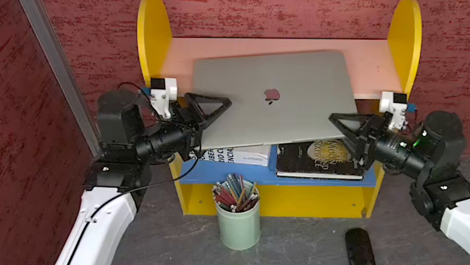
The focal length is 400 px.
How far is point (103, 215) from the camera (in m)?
0.53
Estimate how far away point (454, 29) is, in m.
0.95
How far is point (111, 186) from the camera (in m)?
0.56
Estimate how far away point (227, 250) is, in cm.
102.2
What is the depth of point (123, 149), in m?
0.59
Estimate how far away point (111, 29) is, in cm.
95.4
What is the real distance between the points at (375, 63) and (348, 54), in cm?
6.0
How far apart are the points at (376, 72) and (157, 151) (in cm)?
47.3
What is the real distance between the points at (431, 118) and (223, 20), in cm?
57.1
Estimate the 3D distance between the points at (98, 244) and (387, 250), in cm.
74.1
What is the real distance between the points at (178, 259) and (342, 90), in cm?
57.3
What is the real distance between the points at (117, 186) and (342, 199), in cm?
68.2
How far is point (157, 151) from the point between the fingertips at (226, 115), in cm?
14.9
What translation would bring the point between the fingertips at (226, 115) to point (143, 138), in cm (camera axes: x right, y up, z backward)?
-12.1, -5.4, 9.3
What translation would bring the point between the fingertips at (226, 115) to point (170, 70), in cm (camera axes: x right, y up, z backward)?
-12.8, 11.1, -9.7
